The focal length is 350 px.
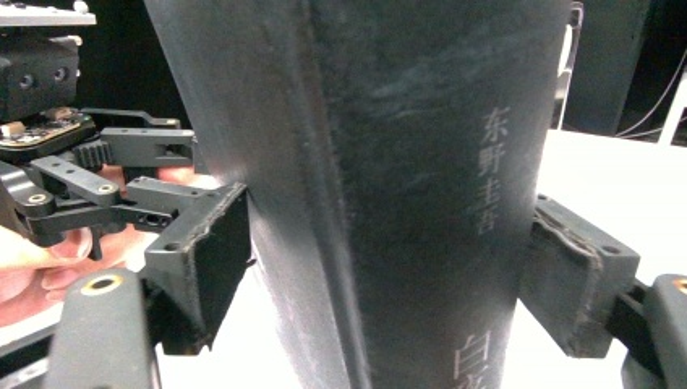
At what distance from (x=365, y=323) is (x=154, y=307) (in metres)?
0.04

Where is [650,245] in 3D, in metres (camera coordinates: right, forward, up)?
(0.222, 0.251, -0.036)

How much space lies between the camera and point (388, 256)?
0.202 ft

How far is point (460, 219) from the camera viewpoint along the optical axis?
0.201ft

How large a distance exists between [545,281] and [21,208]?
0.600 feet

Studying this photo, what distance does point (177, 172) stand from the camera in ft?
0.72

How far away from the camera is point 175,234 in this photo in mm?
73

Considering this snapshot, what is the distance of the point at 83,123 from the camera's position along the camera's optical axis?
0.606 ft

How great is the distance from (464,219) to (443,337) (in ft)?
0.09

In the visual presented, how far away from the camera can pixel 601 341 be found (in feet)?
0.24

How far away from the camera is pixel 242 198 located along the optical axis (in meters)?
0.10

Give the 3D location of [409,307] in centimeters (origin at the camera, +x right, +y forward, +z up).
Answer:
(1.3, 6.8, -2.1)

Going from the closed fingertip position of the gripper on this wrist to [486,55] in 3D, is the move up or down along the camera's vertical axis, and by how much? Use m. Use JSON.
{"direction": "up", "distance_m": 0.028}

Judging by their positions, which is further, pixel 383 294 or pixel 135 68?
pixel 135 68

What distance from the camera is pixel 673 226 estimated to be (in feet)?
0.87

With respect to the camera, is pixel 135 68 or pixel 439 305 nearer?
pixel 439 305

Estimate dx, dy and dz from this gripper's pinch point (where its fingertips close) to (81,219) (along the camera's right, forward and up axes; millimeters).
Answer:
(-112, 26, -1)

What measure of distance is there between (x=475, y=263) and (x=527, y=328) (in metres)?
0.18

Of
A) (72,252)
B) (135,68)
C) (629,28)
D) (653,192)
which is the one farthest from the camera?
(629,28)

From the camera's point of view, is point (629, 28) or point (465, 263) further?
point (629, 28)

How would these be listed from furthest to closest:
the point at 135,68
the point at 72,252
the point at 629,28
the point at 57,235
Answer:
the point at 629,28
the point at 135,68
the point at 72,252
the point at 57,235

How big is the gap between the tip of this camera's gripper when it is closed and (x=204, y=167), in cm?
14.1

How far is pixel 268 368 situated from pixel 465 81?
21.3cm

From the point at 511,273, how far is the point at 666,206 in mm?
306

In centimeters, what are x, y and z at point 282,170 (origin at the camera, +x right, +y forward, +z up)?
(-1.1, 6.8, 0.5)

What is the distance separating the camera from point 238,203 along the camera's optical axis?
93mm

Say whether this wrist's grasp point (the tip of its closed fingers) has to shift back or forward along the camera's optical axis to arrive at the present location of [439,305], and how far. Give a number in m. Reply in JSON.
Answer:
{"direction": "back", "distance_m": 0.043}
